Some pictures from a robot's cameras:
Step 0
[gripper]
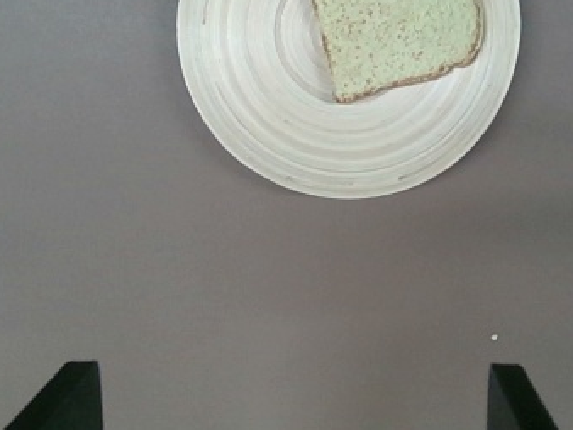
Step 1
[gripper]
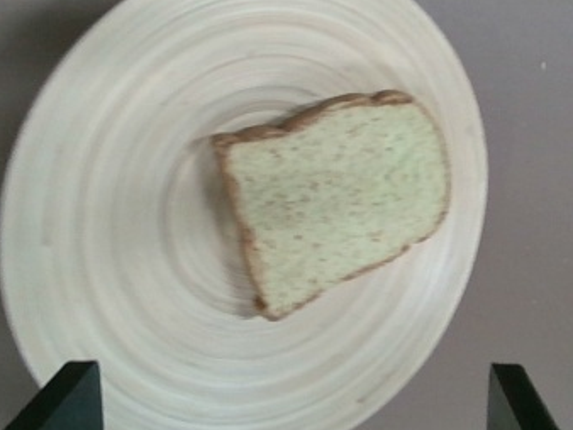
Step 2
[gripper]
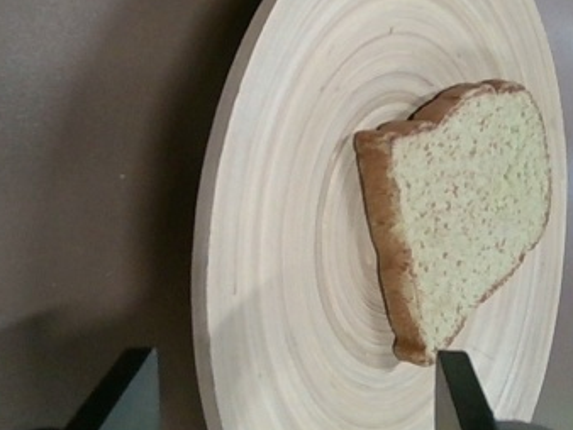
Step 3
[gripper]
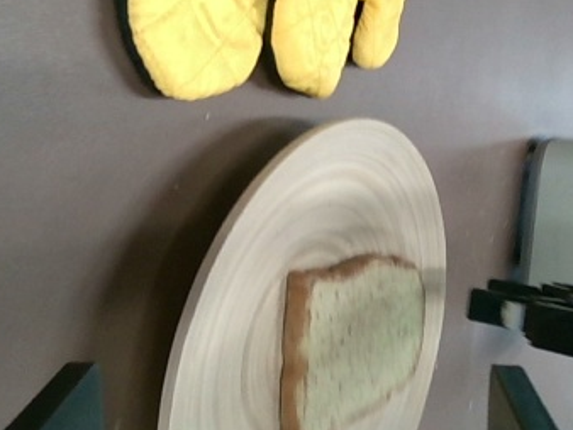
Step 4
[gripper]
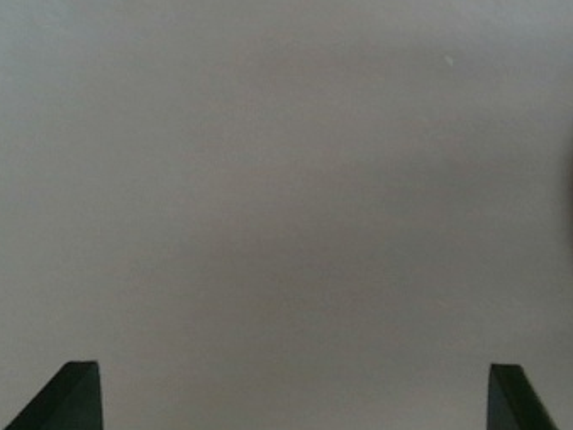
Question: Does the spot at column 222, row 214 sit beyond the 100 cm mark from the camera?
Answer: No

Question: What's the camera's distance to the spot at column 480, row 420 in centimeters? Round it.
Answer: Approximately 60 cm

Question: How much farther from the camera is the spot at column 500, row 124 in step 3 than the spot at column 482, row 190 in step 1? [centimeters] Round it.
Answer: 29 cm

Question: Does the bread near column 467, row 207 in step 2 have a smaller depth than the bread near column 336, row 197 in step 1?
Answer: Yes

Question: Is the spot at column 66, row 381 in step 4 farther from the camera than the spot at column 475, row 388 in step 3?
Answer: No

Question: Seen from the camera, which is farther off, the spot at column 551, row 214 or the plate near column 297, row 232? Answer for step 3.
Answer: The spot at column 551, row 214

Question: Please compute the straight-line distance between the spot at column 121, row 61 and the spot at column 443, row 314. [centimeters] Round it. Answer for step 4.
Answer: Approximately 33 cm

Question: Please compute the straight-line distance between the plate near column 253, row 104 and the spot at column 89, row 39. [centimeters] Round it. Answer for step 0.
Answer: Approximately 17 cm

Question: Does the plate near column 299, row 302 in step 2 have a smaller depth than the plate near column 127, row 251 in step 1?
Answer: Yes

